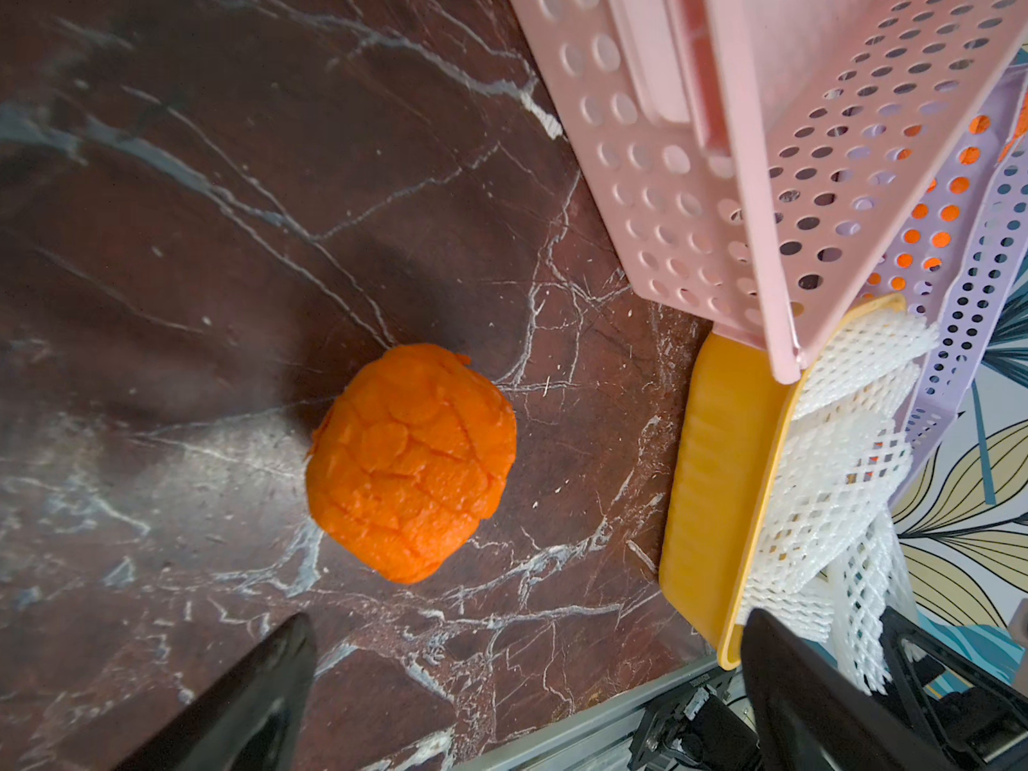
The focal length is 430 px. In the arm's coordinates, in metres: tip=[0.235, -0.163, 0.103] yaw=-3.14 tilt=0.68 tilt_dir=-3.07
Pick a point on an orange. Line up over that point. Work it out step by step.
Orange: pixel (415, 437)
Spot straight below the gripper: (454, 542)
Gap right in the image ≈ -0.005 m
Gap up in the image ≈ 0.029 m
Image right, in the arm's axes = (cos(yaw), sin(yaw)) = (cos(-3.14), sin(-3.14)) = (-1.000, -0.002)
Image up, in the arm's axes = (-sin(yaw), cos(yaw)) = (0.002, -1.000)
Move = gap right × image right + gap up × image up = -0.005 × (-1.000, -0.002) + 0.029 × (0.002, -1.000) = (0.005, -0.029) m
New position = tip + move = (0.235, -0.163) + (0.005, -0.029) = (0.240, -0.192) m
Length of the move = √(0.005² + (-0.029)²) = 0.029 m
Lined up before moving (within 0.02 m)? 0.029 ≥ 0.02, so no
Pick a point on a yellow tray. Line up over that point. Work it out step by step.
Yellow tray: pixel (741, 408)
Spot straight below the gripper: (454, 542)
Gap right in the image ≈ 0.177 m
Gap up in the image ≈ -0.021 m, after correcting for the viewing angle (in raw pixels, the point is above the landing spot)
Image right, in the arm's axes = (cos(yaw), sin(yaw)) = (cos(-3.14), sin(-3.14)) = (-1.000, -0.002)
Image up, in the arm's axes = (-sin(yaw), cos(yaw)) = (0.002, -1.000)
Move = gap right × image right + gap up × image up = 0.177 × (-1.000, -0.002) + (-0.021) × (0.002, -1.000) = (-0.177, 0.021) m
New position = tip + move = (0.235, -0.163) + (-0.177, 0.021) = (0.058, -0.142) m
Length of the move = √((-0.177)² + 0.021²) = 0.178 m
Lined up before moving (within 0.02 m)? 0.178 ≥ 0.02, so no
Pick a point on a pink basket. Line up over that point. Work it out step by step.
Pink basket: pixel (818, 97)
Spot straight below the gripper: (454, 542)
Gap right in the image ≈ 0.246 m
Gap up in the image ≈ 0.121 m
Image right, in the arm's axes = (cos(yaw), sin(yaw)) = (cos(-3.14), sin(-3.14)) = (-1.000, -0.002)
Image up, in the arm's axes = (-sin(yaw), cos(yaw)) = (0.002, -1.000)
Move = gap right × image right + gap up × image up = 0.246 × (-1.000, -0.002) + 0.121 × (0.002, -1.000) = (-0.246, -0.121) m
New position = tip + move = (0.235, -0.163) + (-0.246, -0.121) = (-0.011, -0.284) m
Length of the move = √((-0.246)² + (-0.121)²) = 0.274 m
Lined up before moving (within 0.02 m)? 0.274 ≥ 0.02, so no
